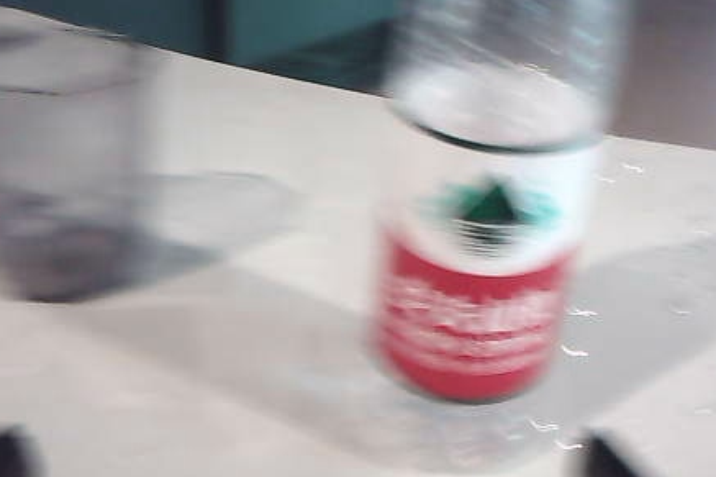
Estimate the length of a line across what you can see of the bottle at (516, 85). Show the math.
True span ≈ 6.3 cm
Edge pixels: (392, 60), (610, 104)
Span in the image = √((610 - 392)² + (104 - 60)²) = 222 px
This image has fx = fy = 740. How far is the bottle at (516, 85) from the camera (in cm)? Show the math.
Distance from the camera = focal length · true span / span in the image = 740 · 6.3 / 222 = 21.0 cm
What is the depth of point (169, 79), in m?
0.57
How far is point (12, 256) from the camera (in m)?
0.31
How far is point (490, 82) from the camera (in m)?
0.20
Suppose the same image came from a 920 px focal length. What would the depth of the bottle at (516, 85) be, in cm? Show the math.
Distance from the camera = focal length · true span / span in the image = 920 · 6.3 / 222 = 26.1 cm
